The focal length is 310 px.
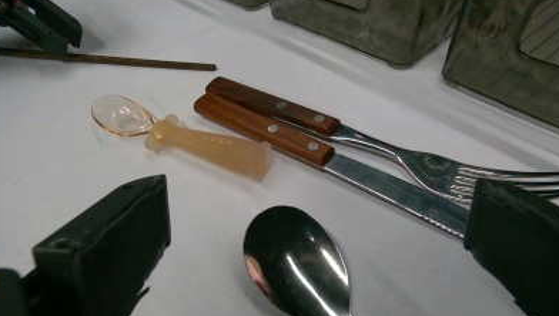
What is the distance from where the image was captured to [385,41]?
207 millimetres

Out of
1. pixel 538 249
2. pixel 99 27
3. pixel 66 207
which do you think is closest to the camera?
pixel 538 249

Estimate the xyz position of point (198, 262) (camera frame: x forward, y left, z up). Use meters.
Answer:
(0.139, 0.036, -0.047)

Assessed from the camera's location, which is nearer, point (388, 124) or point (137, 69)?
point (388, 124)

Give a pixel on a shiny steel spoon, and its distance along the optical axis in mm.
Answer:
(297, 265), 118 mm

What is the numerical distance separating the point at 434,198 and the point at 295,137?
0.244 ft

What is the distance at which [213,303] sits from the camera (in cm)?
12.6

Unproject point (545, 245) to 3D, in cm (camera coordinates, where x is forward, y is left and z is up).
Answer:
(6.2, -5.4, -1.8)

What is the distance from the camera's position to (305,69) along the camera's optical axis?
0.226 metres

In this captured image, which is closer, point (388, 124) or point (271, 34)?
point (388, 124)

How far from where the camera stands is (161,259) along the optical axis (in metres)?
0.142

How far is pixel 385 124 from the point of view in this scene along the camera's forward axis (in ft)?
0.582

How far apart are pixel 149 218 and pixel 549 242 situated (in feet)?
0.288

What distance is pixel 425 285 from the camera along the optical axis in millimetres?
118

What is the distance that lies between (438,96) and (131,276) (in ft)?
0.612

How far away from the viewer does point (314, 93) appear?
20.6cm

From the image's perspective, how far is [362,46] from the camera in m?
0.223

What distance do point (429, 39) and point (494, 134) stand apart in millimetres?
83
